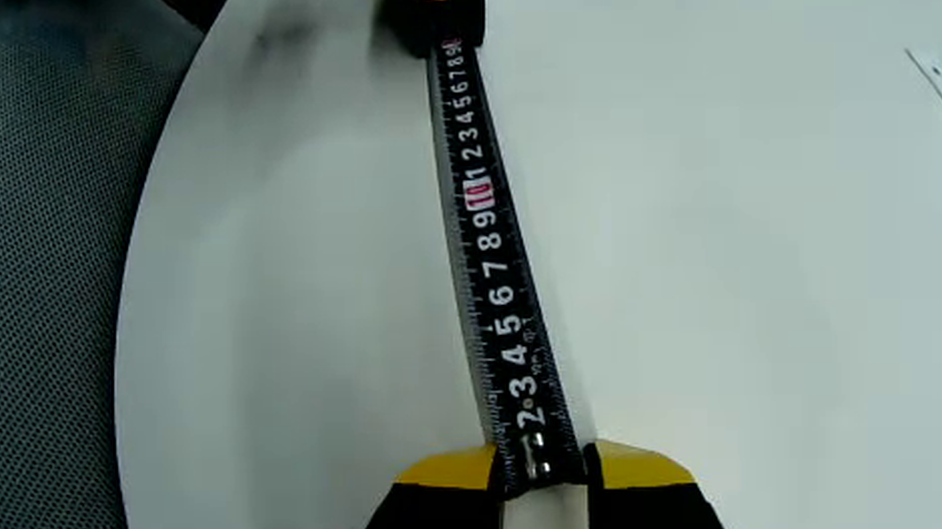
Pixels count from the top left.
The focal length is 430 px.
The tape measure at (508, 345) is roughly 2.5 centimeters across.
Seen from the camera, the tape measure at (508, 345) lies at a depth of 12.8 centimeters.
